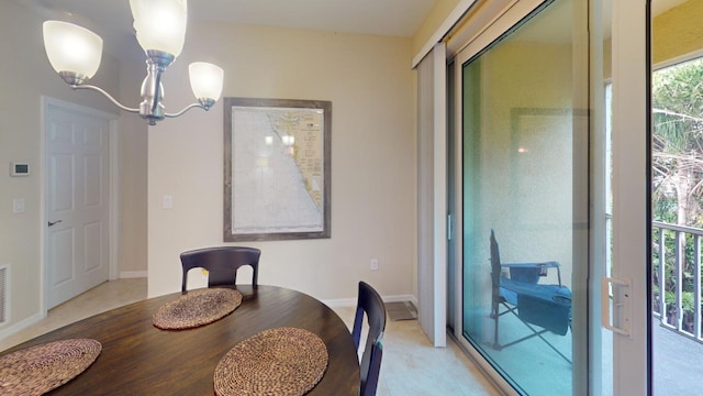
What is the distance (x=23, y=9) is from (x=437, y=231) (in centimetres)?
403

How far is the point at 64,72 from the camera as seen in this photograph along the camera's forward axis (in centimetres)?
111

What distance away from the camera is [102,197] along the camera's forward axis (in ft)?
11.8

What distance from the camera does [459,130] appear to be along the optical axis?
7.62 ft

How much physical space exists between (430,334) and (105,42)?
14.3 feet

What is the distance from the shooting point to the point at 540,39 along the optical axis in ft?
4.96

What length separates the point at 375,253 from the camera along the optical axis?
3074 millimetres

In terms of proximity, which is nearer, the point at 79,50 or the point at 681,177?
the point at 681,177

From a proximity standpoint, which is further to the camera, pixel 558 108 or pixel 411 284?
pixel 411 284

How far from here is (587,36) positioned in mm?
1198

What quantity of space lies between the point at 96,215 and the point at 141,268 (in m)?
0.85

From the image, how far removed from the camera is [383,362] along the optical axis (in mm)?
2113

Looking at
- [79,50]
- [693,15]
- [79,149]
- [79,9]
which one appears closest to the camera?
[693,15]

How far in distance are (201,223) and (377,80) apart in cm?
226

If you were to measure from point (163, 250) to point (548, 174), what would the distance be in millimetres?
3108

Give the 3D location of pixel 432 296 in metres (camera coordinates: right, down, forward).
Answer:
(0.66, 0.80, 2.37)

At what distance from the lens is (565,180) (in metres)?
1.35

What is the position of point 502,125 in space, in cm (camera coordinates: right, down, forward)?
(95, -45, 182)

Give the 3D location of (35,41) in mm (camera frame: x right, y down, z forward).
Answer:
(-2870, -1422, 2629)

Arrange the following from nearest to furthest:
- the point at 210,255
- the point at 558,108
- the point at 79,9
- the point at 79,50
the point at 79,50
the point at 558,108
the point at 210,255
the point at 79,9

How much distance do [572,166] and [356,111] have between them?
207 centimetres

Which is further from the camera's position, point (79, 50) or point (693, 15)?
point (79, 50)

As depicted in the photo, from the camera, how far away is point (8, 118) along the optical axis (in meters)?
2.43
